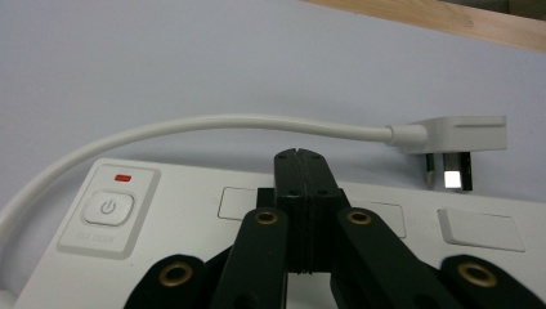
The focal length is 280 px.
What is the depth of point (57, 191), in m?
0.145
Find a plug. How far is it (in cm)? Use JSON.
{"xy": [461, 134], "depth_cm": 12.4}
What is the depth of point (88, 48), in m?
0.212
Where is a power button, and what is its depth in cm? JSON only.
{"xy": [108, 206], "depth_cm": 11.2}
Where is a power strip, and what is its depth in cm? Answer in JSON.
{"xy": [153, 210], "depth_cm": 11.2}
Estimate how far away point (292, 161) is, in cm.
9.9
